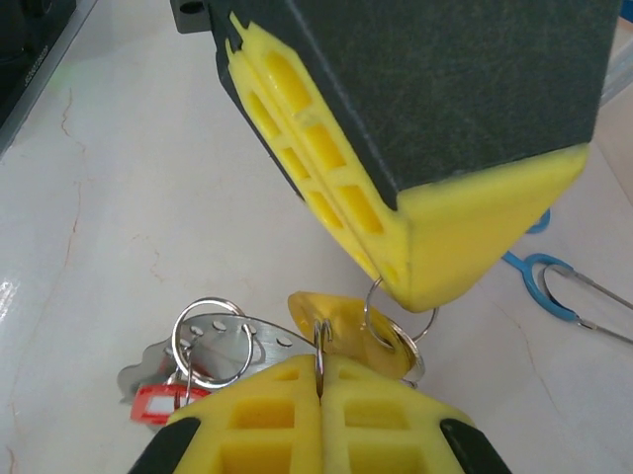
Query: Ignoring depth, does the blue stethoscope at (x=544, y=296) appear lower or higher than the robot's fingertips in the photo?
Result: higher
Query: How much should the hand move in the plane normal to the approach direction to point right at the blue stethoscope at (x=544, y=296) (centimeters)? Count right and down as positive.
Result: (+21.1, +14.0)
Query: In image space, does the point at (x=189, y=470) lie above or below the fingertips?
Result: below
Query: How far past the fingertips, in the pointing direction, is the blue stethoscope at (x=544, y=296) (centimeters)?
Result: 23.0
